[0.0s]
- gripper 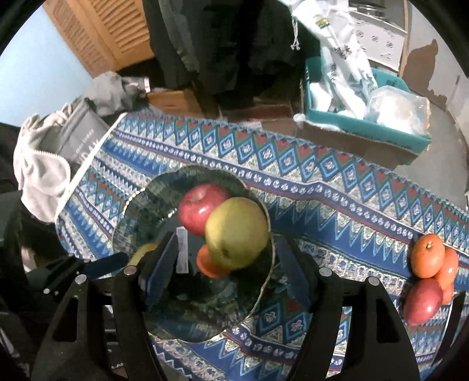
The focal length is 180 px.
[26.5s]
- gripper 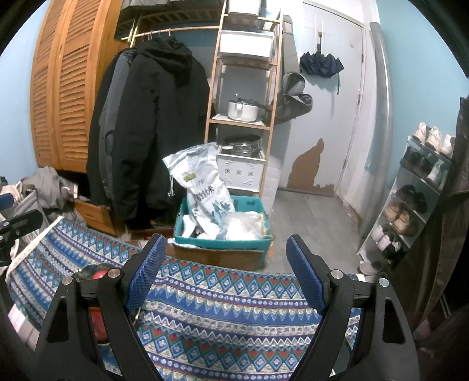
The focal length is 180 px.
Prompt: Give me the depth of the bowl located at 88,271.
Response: 359 mm

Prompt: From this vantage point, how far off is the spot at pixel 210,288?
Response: 414 mm

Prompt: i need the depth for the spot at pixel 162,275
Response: 430 mm

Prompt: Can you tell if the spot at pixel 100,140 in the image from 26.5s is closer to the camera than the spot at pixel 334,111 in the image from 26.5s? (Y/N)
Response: Y

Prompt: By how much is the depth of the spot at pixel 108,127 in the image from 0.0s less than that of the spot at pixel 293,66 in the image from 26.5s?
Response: 132 mm

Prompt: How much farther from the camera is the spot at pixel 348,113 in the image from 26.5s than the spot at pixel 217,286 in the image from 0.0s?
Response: 1111 mm

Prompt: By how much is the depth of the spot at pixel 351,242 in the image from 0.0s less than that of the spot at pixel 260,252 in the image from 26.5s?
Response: 458 mm

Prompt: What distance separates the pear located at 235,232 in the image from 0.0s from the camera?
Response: 151 mm

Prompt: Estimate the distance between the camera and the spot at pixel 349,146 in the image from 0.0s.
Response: 352 mm

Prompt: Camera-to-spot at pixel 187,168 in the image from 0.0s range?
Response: 265 mm

